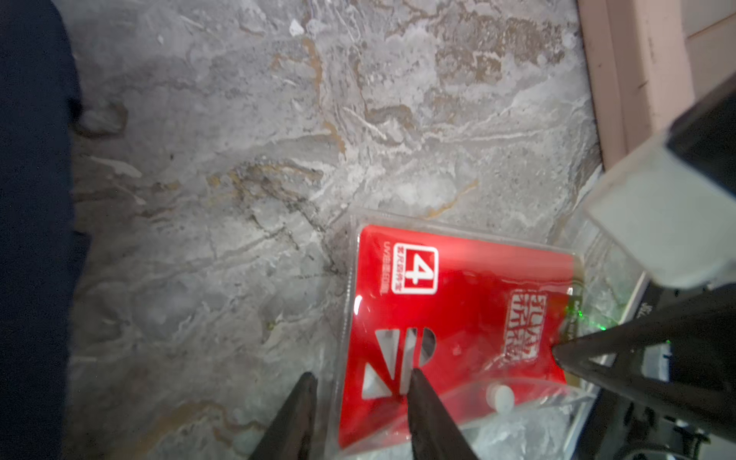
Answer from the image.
The depth of pixel (189,26) is 0.090 meters.
Pixel (380,258) lies at roughly 0.097 meters from the camera.
Looking through the camera, pixel (343,54) is about 0.113 meters away.
From pixel (518,127) to pixel (189,26) it is 0.167 meters.
Along the camera's viewing axis, pixel (262,114) is 0.098 meters out.
